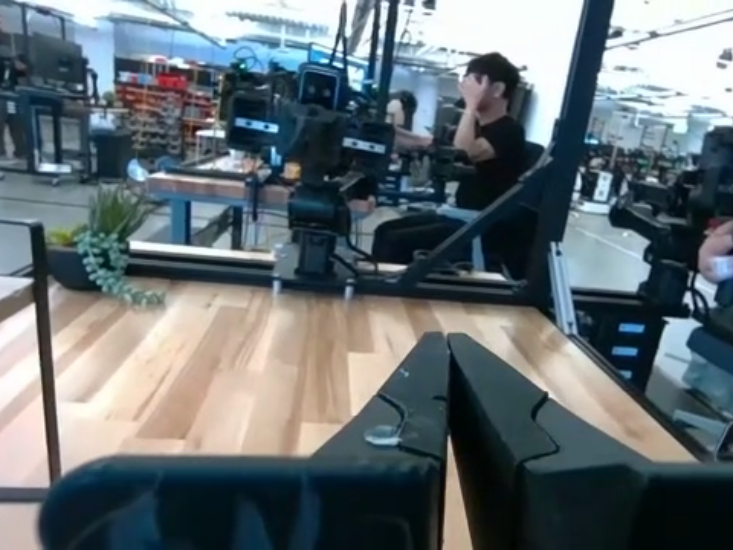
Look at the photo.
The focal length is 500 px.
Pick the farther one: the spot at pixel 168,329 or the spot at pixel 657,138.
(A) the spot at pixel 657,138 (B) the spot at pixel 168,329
A
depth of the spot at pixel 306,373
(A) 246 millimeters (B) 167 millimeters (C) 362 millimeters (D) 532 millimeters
D
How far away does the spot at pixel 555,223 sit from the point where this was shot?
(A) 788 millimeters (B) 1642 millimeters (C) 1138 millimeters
A
